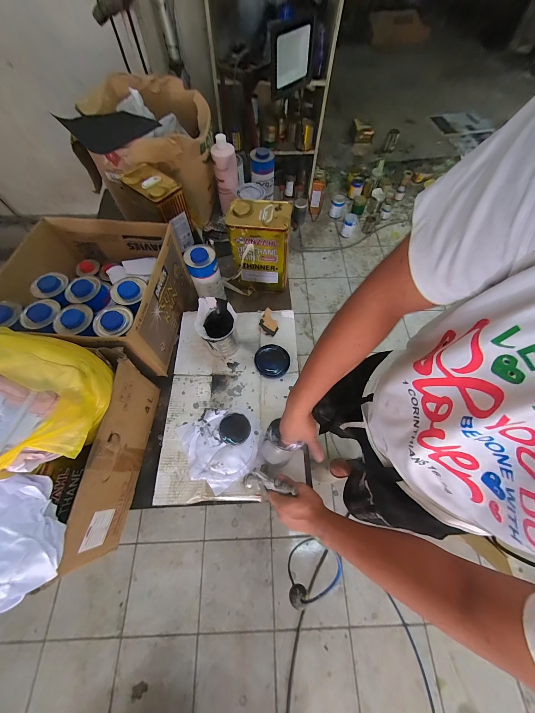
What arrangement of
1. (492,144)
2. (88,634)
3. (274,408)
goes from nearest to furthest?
(492,144) < (274,408) < (88,634)

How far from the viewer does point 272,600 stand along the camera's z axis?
3.305ft

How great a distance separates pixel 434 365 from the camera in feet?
0.88

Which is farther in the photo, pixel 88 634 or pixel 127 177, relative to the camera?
pixel 88 634

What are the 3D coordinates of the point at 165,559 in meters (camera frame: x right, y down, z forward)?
(-0.438, 0.868, 1.063)

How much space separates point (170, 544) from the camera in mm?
1084

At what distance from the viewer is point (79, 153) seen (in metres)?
0.73

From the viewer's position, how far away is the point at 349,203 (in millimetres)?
2099

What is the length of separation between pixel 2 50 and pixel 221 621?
2.56 metres

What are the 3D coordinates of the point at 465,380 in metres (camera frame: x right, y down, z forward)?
(0.195, 0.024, 0.246)

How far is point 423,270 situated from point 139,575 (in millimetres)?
1452

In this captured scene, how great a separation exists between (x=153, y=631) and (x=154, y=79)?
1987mm

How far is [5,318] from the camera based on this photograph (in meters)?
0.55

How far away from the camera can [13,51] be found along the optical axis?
42.42 inches

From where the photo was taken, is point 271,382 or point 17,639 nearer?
point 271,382

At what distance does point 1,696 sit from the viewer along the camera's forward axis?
91.7 cm

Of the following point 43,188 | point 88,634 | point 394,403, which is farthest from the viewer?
point 43,188

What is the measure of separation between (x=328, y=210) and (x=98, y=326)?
2.09 meters

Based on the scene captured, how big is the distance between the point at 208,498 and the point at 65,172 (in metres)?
2.06

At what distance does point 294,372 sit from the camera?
70.7 cm

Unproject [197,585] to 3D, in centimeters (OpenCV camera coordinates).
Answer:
(-28.8, 94.4, 102.3)

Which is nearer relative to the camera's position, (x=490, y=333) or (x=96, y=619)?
(x=490, y=333)

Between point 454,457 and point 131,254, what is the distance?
897 millimetres
